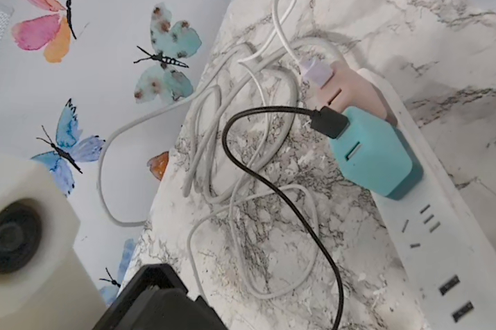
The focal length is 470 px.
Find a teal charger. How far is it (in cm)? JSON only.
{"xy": [372, 162], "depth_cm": 25.7}
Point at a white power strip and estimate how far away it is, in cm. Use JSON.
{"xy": [454, 255], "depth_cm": 24.0}
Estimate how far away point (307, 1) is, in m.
0.516
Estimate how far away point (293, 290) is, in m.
0.376
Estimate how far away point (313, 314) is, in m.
0.348
